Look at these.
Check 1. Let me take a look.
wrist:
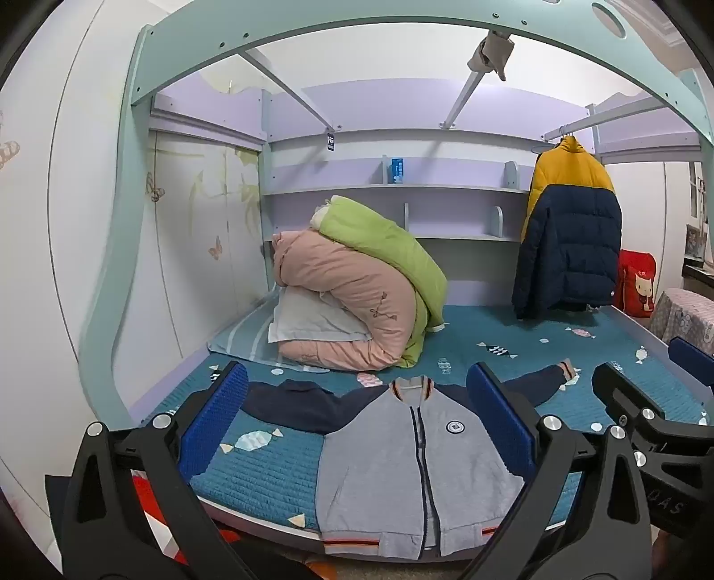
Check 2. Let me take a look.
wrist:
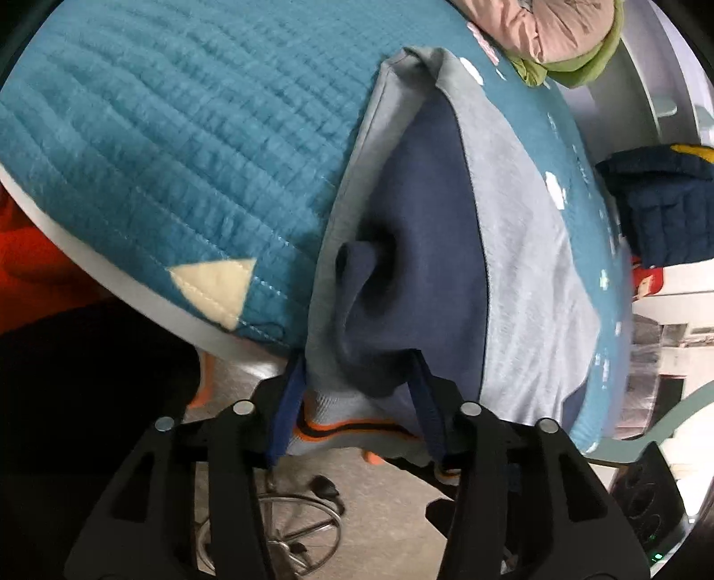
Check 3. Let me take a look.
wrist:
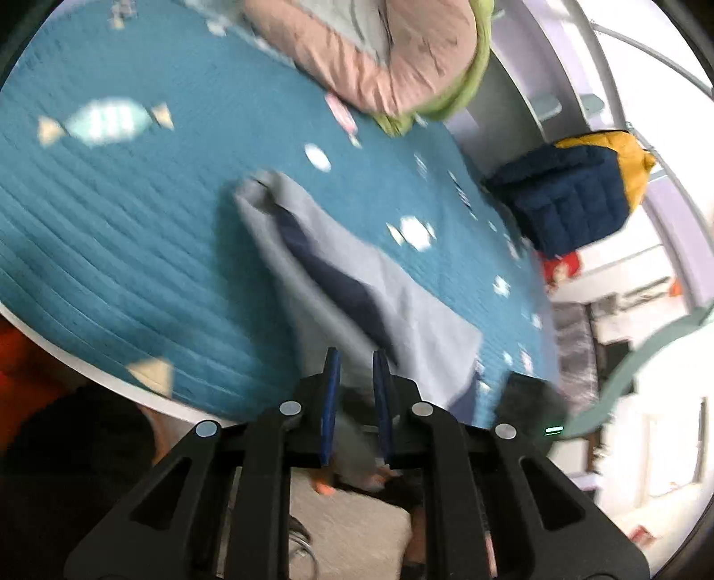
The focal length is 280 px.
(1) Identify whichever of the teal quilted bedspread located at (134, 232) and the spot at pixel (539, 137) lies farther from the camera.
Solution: the spot at pixel (539, 137)
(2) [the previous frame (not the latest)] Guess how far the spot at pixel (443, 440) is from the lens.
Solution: roughly 2.6 inches
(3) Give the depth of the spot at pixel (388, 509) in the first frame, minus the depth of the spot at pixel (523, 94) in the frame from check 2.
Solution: 3.0 inches
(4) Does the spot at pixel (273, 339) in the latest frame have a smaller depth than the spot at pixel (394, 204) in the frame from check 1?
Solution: yes
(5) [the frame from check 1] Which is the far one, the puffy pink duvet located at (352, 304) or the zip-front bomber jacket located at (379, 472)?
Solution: the puffy pink duvet
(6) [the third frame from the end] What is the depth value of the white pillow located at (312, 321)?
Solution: roughly 36.2 inches
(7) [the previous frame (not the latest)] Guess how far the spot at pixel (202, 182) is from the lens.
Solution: roughly 3.5 inches
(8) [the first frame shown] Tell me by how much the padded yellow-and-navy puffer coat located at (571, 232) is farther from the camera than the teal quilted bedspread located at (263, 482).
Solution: roughly 17.2 inches
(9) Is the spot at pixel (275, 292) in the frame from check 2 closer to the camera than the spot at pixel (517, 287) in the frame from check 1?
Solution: yes
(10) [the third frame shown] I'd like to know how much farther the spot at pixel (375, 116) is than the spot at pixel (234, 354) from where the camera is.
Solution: roughly 13.3 inches
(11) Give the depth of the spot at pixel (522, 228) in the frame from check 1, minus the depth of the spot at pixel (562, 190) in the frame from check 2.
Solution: 32.9 inches
